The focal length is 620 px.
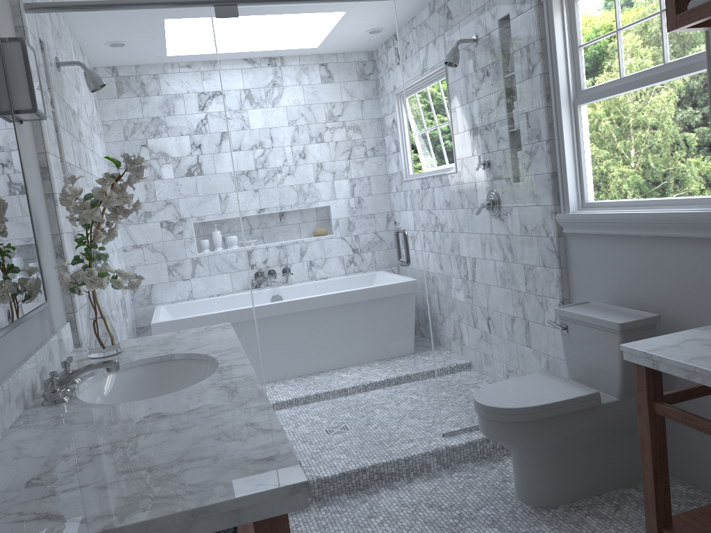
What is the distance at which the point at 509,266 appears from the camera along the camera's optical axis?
578cm

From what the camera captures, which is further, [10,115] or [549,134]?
[549,134]

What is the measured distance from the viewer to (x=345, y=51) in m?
7.76

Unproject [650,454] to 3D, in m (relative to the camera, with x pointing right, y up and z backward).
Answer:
(0.94, -0.60, -1.95)

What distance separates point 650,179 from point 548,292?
9142 mm

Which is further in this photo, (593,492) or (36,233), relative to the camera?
(593,492)

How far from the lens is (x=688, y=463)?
252cm

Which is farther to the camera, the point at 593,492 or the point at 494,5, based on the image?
the point at 494,5

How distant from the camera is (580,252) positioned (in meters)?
3.00

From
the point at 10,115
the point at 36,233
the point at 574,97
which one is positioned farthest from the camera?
the point at 574,97

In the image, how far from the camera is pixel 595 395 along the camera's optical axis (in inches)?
95.4

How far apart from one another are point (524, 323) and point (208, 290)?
326 cm

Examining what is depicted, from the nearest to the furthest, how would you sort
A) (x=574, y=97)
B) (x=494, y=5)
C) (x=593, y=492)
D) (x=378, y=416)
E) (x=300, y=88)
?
1. (x=593, y=492)
2. (x=574, y=97)
3. (x=378, y=416)
4. (x=494, y=5)
5. (x=300, y=88)

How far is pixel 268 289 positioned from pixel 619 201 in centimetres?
439

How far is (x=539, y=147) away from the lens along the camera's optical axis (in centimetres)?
603

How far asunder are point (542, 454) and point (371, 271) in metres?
4.53

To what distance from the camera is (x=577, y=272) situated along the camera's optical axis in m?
3.05

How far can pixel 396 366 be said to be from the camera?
5809mm

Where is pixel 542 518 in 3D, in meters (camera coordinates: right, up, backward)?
(0.73, -0.99, -2.42)

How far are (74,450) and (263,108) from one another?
6418mm

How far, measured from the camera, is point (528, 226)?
5.80m

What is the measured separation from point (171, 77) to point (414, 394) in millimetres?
4744

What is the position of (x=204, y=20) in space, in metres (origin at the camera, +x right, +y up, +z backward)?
(-1.83, 2.97, -7.44)
